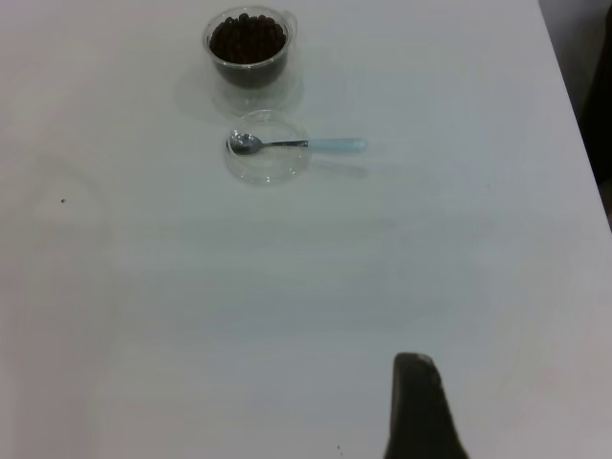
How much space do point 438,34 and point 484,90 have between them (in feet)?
0.31

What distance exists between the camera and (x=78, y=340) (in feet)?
1.63

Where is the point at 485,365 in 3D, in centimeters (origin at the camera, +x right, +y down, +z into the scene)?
(14.8, 10.6, 47.0)

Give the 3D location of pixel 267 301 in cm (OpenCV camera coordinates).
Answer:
(-2.9, 5.9, 50.6)

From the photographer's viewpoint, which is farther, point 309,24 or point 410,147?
point 309,24

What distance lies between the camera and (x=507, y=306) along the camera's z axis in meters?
0.49

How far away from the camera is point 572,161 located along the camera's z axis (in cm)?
56.7

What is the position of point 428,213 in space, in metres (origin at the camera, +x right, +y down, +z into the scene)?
(0.120, -0.019, 0.544)

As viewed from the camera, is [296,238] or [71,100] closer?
[296,238]

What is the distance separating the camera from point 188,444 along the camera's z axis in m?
0.45

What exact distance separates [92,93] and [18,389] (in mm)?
325

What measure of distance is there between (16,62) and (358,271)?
0.47 metres

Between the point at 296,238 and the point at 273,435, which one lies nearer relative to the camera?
the point at 273,435

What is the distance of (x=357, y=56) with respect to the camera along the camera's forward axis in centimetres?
65.2

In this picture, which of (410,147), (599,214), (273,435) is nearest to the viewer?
(273,435)

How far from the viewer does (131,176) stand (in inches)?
22.87

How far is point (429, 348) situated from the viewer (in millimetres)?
479

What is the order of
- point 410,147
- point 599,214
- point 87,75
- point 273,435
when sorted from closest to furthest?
point 273,435, point 599,214, point 410,147, point 87,75

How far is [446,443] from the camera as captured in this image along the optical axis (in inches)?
3.52

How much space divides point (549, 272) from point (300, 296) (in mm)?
217

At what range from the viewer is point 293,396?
0.46m

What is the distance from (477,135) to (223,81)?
0.870ft

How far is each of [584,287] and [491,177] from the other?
0.430ft
